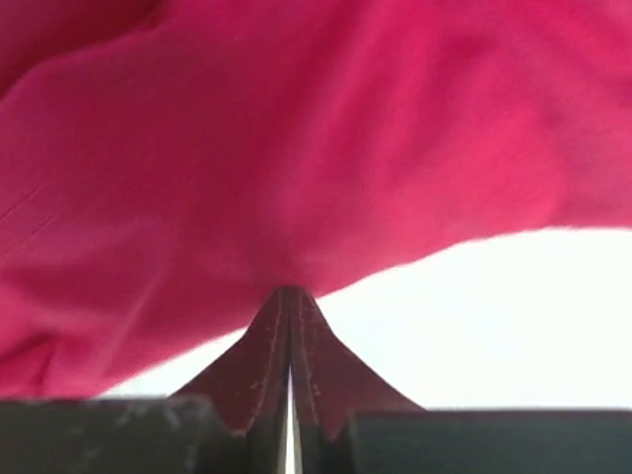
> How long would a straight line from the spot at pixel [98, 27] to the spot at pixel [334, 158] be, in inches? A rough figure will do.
roughly 2 inches
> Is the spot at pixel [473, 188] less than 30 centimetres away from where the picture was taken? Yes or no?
yes
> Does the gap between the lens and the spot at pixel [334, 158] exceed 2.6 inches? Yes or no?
yes
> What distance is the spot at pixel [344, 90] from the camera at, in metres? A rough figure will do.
Estimated at 0.12 metres.
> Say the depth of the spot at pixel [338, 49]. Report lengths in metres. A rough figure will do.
Its depth is about 0.11 metres.
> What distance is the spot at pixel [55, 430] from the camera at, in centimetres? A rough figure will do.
The spot at pixel [55, 430] sits about 3 centimetres away.
